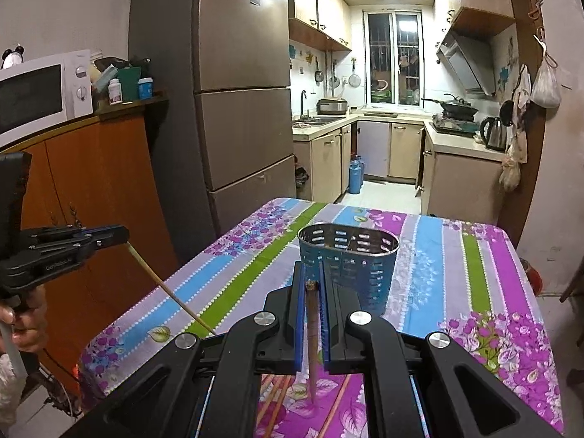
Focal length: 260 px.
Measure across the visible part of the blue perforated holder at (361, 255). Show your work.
Real size ≈ 14.4 cm
Opposite edges: (301, 256), (392, 275)
Size in pixels = sqrt((392 - 301)^2 + (275 - 256)^2) = 93 px
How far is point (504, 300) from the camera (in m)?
0.38
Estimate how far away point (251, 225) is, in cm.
73.1
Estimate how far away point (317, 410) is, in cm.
25.1
